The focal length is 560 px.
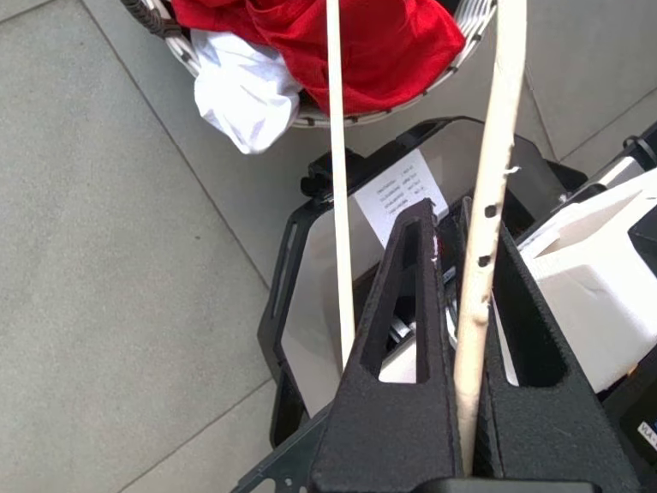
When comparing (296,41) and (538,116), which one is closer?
(296,41)

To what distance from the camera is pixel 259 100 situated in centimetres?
48.3

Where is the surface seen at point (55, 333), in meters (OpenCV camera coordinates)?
(-0.365, 0.117, 0.799)

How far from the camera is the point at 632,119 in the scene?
115.0 centimetres

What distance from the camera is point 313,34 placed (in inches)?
16.68

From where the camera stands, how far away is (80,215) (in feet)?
2.560

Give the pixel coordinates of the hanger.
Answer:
(490,141)

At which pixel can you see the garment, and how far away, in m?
[361,21], 0.455 m

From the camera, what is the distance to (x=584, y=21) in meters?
1.046

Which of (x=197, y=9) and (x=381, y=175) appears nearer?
(x=197, y=9)

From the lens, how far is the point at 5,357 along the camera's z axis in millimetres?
783

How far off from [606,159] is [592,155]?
47mm

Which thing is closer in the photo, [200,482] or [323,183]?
[323,183]

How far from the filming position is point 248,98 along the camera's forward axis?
1.582ft

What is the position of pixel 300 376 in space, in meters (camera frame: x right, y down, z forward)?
(-0.032, 0.156, 0.677)

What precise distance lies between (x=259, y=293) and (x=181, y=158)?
0.780 feet

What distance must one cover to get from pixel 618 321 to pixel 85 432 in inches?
30.29

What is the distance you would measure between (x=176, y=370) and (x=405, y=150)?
1.590ft

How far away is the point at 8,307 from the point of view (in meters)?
0.772
